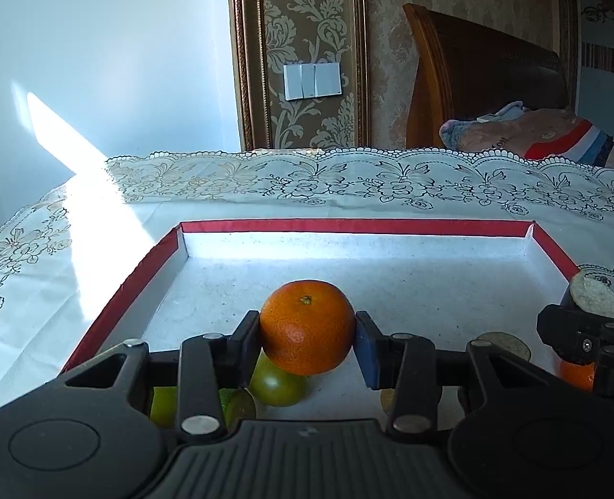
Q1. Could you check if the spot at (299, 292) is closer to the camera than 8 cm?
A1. No.

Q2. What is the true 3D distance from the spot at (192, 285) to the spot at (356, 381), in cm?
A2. Roughly 15.1 cm.

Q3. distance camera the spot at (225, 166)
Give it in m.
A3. Roughly 0.539 m.

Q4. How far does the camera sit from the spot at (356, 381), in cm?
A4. Roughly 19.4 cm.

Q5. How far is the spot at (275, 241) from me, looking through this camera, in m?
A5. Roughly 0.297 m.

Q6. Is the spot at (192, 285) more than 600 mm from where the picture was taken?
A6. No.

